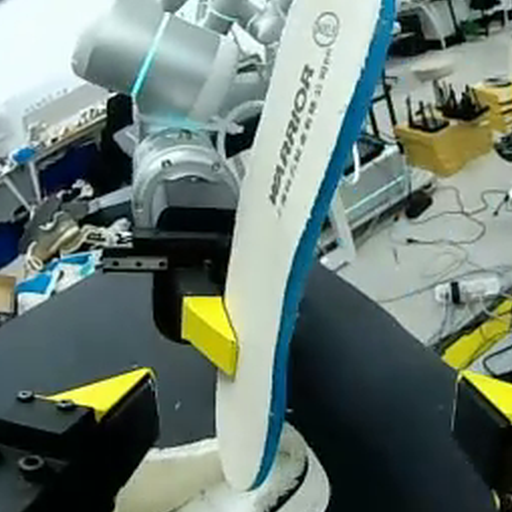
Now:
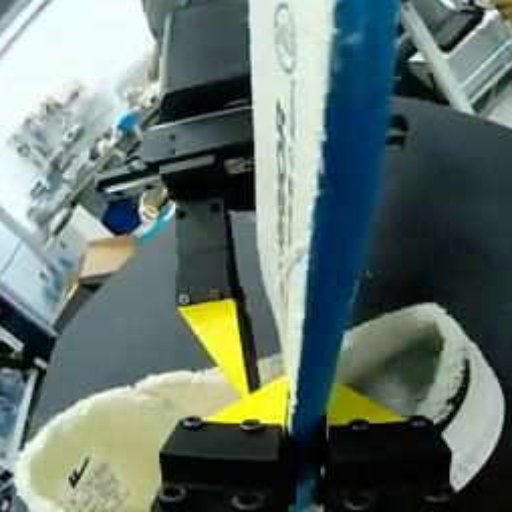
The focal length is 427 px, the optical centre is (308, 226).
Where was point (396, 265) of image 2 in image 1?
hidden
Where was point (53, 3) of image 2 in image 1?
out of view
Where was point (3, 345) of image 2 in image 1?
out of view
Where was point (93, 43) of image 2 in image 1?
[18, 64]
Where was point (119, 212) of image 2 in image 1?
out of view
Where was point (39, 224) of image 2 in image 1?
out of view
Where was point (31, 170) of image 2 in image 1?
out of view
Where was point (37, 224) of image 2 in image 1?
out of view
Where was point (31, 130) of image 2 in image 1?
out of view
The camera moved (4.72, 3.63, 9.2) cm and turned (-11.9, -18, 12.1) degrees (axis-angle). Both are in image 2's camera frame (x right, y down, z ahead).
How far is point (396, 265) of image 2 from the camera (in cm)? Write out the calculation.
Same point in image 1: hidden, so can't triangulate
Estimated depth ≈ 27.1 cm
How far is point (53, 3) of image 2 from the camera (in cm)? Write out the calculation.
Same point in image 1: out of view, so can't triangulate
Estimated depth ≈ 353.0 cm
